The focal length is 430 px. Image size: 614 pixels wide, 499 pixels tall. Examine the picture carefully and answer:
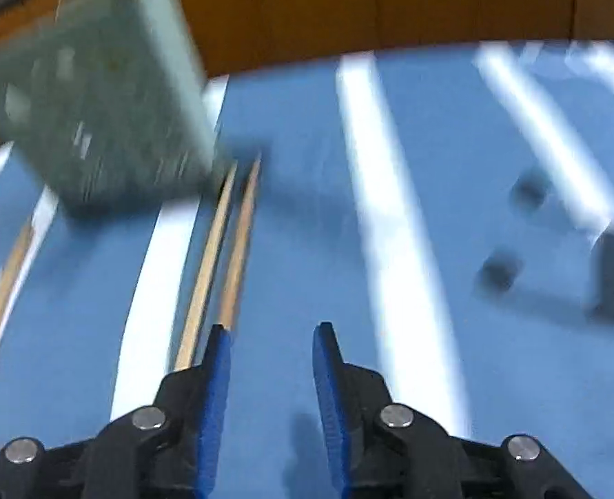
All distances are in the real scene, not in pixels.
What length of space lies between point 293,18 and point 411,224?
124.0 centimetres

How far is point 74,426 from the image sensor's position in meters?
0.178

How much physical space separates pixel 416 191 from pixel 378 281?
0.068m

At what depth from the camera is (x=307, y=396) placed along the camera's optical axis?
0.177 metres

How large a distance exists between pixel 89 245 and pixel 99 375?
0.345ft

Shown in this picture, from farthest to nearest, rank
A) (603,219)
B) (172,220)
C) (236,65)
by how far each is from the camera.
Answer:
(236,65) > (172,220) > (603,219)

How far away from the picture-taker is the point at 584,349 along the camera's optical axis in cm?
16.3

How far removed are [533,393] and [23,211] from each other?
1.272 ft

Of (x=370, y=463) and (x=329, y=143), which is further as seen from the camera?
(x=329, y=143)

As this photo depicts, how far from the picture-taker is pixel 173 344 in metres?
0.203

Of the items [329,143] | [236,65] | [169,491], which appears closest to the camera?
[169,491]

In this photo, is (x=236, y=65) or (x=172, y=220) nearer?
(x=172, y=220)

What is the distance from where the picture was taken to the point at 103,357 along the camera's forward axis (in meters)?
0.204

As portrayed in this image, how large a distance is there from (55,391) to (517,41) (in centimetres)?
169.0

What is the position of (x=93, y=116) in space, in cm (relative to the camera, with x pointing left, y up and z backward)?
(11.9, 7.5, -20.8)

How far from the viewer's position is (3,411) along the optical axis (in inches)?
7.35

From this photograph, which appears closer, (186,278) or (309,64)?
(186,278)

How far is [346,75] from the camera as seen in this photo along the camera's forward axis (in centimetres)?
34.5

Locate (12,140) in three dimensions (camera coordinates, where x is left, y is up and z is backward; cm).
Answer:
(18.4, 6.7, -21.3)

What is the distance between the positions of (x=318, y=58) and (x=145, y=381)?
1.369 m

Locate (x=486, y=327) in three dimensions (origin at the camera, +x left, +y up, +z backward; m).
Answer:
(-0.083, -0.036, -0.182)

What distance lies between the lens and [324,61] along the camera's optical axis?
1357 millimetres

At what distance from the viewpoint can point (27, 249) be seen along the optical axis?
0.897ft
